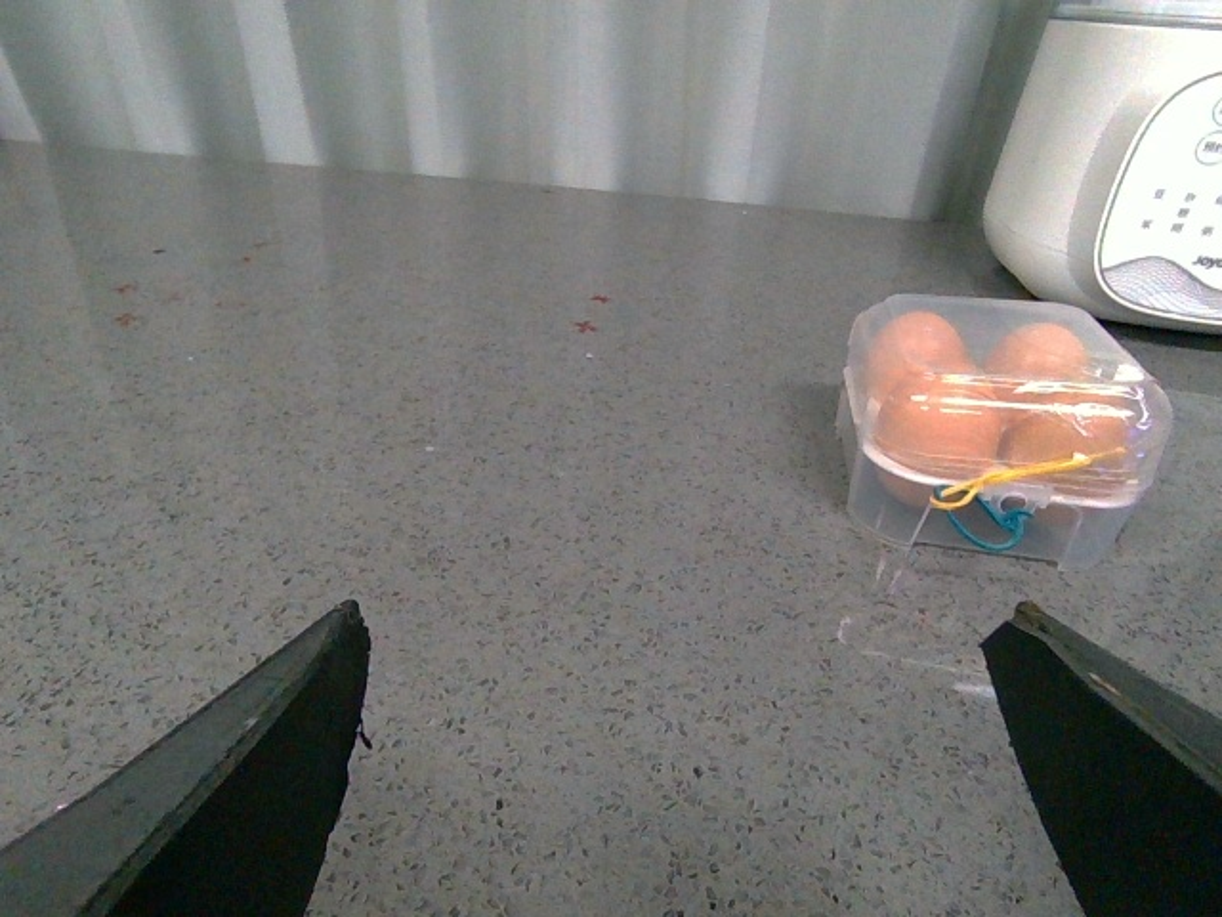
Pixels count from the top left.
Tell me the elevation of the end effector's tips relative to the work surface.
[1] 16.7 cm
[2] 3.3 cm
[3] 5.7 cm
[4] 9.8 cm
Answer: 4
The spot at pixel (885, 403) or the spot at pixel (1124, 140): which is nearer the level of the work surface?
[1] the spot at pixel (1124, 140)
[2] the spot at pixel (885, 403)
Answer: 2
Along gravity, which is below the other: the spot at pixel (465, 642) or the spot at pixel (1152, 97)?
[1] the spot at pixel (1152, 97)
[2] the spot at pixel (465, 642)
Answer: 2
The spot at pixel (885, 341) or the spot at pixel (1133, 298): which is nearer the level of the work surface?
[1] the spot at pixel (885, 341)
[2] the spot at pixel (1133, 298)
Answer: 2
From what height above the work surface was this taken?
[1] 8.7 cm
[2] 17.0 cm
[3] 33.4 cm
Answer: 2
